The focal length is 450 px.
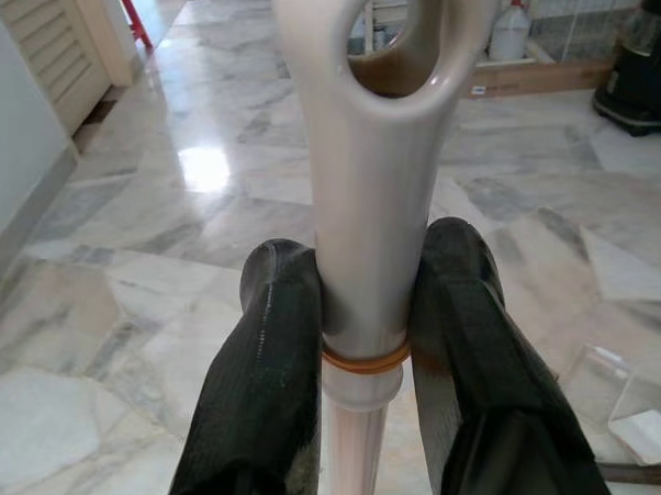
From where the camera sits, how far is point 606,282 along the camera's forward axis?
1037 mm

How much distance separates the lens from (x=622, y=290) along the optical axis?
1.019 m

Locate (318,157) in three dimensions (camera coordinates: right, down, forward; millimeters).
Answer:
(-2, -14, 69)

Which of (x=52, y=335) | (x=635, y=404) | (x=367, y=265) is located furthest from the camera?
(x=52, y=335)

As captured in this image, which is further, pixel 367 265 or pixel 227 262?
pixel 227 262

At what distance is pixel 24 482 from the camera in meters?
0.845

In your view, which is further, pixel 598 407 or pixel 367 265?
pixel 598 407

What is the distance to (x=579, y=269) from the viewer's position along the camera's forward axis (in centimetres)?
107.4

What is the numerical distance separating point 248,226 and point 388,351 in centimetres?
122.5

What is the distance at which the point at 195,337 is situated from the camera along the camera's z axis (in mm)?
1031

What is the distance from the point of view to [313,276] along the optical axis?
0.086 m

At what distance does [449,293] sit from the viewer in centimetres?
7.9

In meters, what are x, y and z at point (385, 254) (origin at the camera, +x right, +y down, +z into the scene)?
(0.009, 0.001, 0.077)

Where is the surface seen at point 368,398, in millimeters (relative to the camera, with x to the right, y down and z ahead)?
(9, 38, 112)

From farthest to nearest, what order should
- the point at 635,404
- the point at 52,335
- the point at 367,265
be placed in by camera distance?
the point at 52,335 > the point at 635,404 > the point at 367,265

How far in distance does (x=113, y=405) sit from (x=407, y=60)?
1.038 meters

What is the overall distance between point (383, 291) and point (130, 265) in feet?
4.170

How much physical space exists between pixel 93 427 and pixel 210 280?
16.18 inches

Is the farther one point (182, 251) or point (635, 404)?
point (182, 251)

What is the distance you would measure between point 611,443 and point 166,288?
101.5cm

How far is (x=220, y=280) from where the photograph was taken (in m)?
1.152

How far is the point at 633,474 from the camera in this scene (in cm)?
74.7

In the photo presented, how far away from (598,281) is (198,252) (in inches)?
39.94
